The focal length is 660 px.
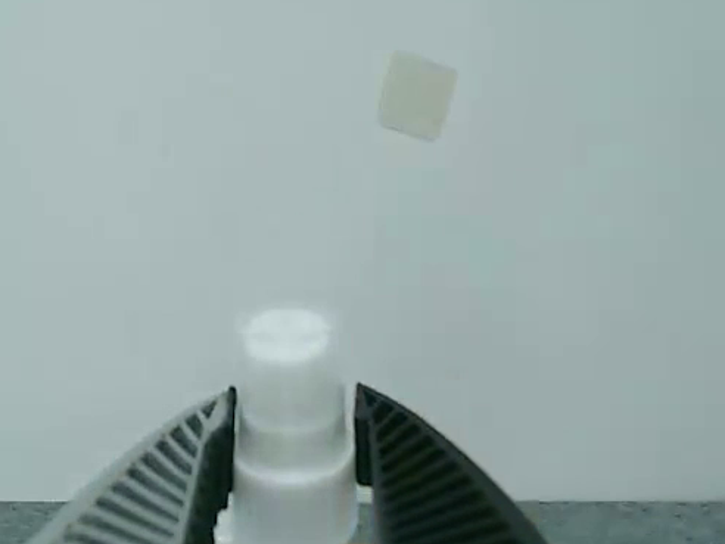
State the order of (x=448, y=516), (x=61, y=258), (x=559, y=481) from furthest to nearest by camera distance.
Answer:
(x=559, y=481)
(x=61, y=258)
(x=448, y=516)

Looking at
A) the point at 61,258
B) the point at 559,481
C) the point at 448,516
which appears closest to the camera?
the point at 448,516

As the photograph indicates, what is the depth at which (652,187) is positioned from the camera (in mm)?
634

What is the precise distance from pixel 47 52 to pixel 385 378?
38.3 cm

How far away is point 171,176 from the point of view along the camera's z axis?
521 mm

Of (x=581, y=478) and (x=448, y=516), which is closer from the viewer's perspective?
(x=448, y=516)

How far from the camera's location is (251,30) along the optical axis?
503mm

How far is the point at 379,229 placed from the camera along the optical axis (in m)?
0.577

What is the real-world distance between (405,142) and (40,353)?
1.128 ft

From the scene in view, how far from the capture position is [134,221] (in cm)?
52.3

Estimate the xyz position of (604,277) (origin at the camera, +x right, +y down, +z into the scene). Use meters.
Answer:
(0.231, 0.006, 0.651)

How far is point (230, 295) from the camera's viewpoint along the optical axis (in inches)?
21.67

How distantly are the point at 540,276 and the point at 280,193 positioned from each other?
0.257 meters

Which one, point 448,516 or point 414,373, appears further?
point 414,373

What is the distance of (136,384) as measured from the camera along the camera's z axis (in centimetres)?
54.6

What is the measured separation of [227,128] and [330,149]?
85mm

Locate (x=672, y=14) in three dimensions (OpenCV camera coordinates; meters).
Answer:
(0.260, -0.217, 0.583)

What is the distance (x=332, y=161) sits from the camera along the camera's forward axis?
55.0 cm

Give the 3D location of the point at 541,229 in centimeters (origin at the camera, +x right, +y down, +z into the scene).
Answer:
(16.3, -3.9, 61.8)

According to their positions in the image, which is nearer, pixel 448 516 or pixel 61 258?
pixel 448 516

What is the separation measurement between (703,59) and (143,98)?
478 mm

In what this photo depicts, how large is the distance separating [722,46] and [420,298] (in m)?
0.343

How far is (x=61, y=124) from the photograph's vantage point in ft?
1.611
